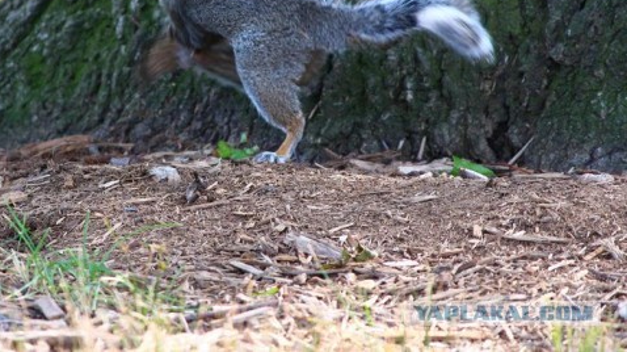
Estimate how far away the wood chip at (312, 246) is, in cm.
743.7
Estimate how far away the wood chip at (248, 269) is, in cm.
727.7
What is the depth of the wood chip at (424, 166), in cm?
891.4
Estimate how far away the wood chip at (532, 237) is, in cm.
757.4
